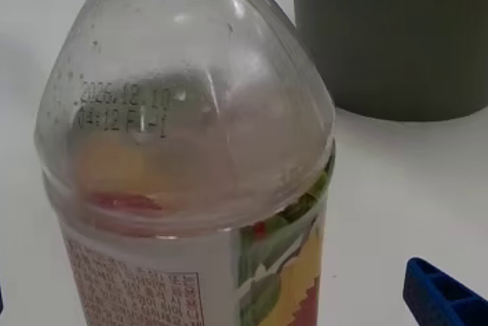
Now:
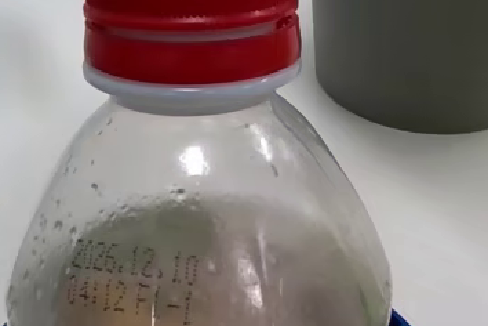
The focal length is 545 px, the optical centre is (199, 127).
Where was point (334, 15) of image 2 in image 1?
[321, 12]
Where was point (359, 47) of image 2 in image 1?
[345, 40]
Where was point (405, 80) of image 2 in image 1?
[390, 69]
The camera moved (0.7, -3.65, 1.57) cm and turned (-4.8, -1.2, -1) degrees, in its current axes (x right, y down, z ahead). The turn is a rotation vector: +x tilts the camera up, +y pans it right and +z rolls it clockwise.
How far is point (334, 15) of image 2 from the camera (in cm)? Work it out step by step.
In image 1: (321, 12)
Lens distortion: small
Corrected for the turn = (321, 12) rotated by (4.8, 1.2, 1) degrees = (338, -35)
Parallax in y = -35 − 15 = -50 px
Pixels from centre = -35 − 127 = -162 px
Depth = (focal length × move down − pixels from centre × move ahead) / parallax = (545 × (-3.65) − (-162) × 1.57) / (-50) = (-1989.25 − (-254.34)) / (-50) = -1734.91 / (-50) = 34.7 cm
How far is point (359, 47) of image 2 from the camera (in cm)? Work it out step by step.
In image 1: (345, 40)
Lens distortion: small
Corrected for the turn = (345, 40) rotated by (4.8, 1.2, 1) degrees = (362, -5)
Parallax in y = -5 − 47 = -52 px
Pixels from centre = -5 − 127 = -132 px
Depth = (focal length × move down − pixels from centre × move ahead) / parallax = (545 × (-3.65) − (-132) × 1.57) / (-52) = (-1989.25 − (-207.24)) / (-52) = -1782.01 / (-52) = 34.3 cm
